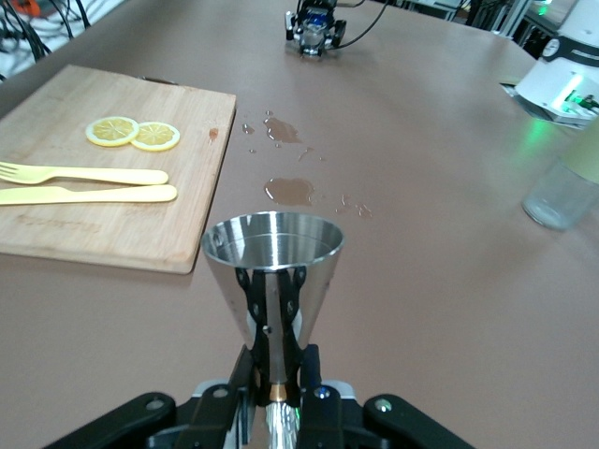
the spot at pixel (159, 248) depth from viewpoint: 32 centimetres
the spot at pixel (328, 412) camera depth: 11 centimetres
the jigger at (272, 272) range from camera: 10 centimetres
the spot at pixel (489, 37) observed depth: 132 centimetres
camera-to-spot at pixel (118, 55) distance: 61 centimetres
3D distance between the spot at pixel (159, 248) and the jigger at (272, 272): 25 centimetres
